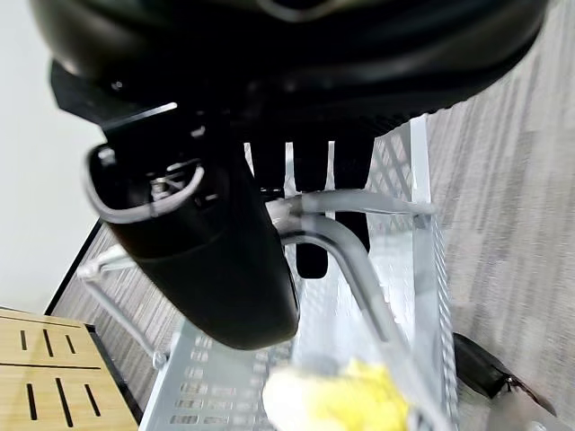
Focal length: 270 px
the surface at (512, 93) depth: 70 cm
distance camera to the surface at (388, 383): 23 cm
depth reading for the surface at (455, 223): 65 cm
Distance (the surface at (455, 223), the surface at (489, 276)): 14 cm
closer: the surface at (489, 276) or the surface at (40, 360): The surface at (489, 276)
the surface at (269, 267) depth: 6 cm
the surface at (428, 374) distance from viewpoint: 19 cm
